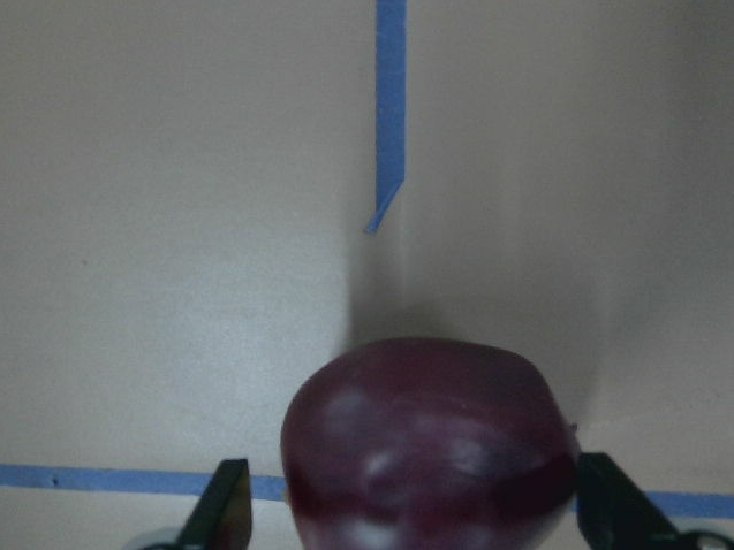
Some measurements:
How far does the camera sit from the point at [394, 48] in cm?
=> 17.6
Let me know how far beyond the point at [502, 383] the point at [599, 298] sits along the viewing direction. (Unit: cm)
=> 3.0
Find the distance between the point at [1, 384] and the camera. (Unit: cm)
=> 21.3
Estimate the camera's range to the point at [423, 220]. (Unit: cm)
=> 18.4
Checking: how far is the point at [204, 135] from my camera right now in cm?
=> 18.7
